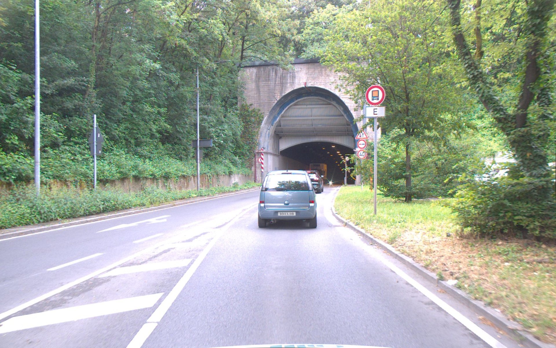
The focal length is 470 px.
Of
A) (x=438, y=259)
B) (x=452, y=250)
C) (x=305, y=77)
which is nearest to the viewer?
(x=438, y=259)

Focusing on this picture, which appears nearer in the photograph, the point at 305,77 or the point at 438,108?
the point at 438,108

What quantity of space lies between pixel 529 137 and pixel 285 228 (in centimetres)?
696

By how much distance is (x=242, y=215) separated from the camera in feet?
56.7

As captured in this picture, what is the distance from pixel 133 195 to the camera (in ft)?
66.0

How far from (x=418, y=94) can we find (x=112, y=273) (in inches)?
666

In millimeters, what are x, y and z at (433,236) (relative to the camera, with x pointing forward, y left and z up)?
(9704, -3135, -1297)

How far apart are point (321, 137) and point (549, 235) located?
171 feet

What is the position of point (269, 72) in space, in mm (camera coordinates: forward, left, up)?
(51458, 1430, 10378)

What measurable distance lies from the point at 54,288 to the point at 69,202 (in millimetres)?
10011

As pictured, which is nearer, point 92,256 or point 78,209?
point 92,256

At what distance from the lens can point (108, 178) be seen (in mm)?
19728

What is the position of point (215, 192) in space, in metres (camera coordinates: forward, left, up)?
(32.62, 4.68, -1.39)

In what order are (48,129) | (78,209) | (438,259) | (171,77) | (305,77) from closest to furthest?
(438,259) → (78,209) → (48,129) → (171,77) → (305,77)

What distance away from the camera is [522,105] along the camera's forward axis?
7867 millimetres

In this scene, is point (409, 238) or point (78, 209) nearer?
point (409, 238)

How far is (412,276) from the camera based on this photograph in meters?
7.05

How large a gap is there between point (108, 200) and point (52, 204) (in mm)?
3504

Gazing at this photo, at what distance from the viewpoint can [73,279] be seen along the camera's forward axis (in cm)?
694

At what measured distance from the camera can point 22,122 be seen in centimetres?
1659

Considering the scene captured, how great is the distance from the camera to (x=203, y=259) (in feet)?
27.8

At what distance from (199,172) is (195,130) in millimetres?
6906

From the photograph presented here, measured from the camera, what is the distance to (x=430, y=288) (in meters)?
6.38
